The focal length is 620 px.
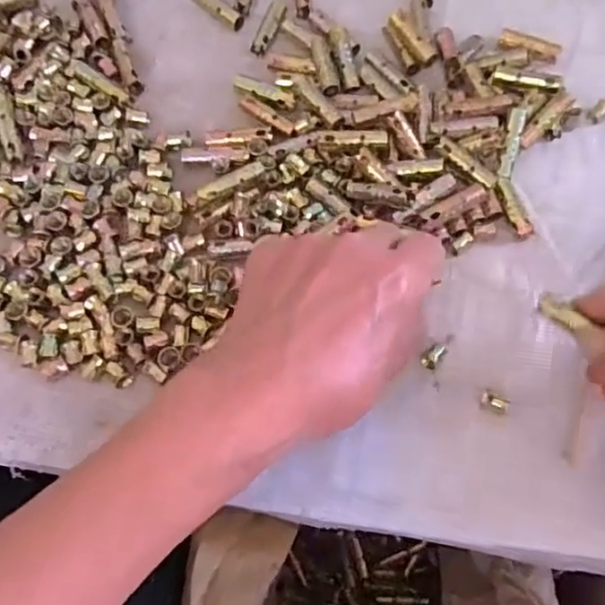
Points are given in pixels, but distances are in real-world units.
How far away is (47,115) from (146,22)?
9.6 centimetres

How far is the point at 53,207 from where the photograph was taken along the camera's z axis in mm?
365

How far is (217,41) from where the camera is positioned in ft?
1.38

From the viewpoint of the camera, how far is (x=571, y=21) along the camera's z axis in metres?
0.41

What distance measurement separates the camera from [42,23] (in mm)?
416

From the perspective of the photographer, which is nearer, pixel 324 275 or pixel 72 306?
pixel 324 275

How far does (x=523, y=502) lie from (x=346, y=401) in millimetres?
123

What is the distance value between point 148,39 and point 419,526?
0.35 metres

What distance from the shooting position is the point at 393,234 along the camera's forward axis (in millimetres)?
300

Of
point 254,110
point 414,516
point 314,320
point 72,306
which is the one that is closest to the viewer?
point 314,320

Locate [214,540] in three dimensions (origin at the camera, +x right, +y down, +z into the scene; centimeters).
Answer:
(-5.0, 13.6, 35.5)

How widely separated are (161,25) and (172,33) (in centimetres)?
1.0

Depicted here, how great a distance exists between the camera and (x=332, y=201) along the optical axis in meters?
0.36

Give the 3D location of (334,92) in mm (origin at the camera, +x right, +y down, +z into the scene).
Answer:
(20, -129, 381)

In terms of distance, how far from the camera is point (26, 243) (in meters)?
0.36

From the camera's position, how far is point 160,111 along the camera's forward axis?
0.40m

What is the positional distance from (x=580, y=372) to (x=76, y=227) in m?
0.29

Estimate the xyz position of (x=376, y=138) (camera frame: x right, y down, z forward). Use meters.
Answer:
(0.044, -0.097, 0.364)

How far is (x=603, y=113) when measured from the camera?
38.0cm

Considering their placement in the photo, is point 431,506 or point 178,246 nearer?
point 431,506

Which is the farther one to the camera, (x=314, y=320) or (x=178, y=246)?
(x=178, y=246)

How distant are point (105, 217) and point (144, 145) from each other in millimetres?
54

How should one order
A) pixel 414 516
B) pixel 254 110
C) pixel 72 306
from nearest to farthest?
pixel 414 516, pixel 72 306, pixel 254 110
